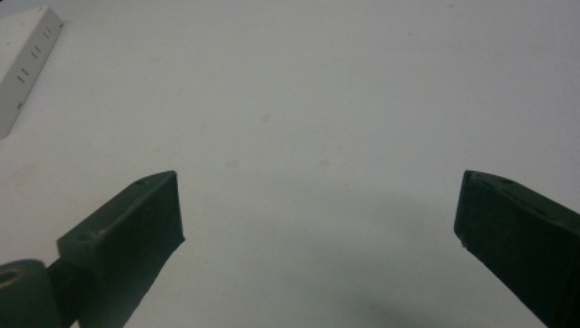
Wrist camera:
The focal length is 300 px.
1. Is the camera more than 9 cm away from the spot at [175, 271]? Return a boolean.
true
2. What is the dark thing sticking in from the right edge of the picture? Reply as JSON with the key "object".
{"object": "gripper finger"}
3. Is distance camera to the spot at [241, 171] smaller than 10 cm? Return a boolean.
false
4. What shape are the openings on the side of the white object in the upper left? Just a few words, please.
Narrow, straight slots in pairs
5. Is it the case that the spot at [431, 257] is closer to the camera than the power strip @ [23, 64]? Return a boolean.
true
6. Which of the spot at [168, 152] and the spot at [467, 212] is at the greater distance from the camera? Tell me briefly.
The spot at [168, 152].
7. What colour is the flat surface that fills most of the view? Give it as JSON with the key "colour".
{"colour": "greyish white"}
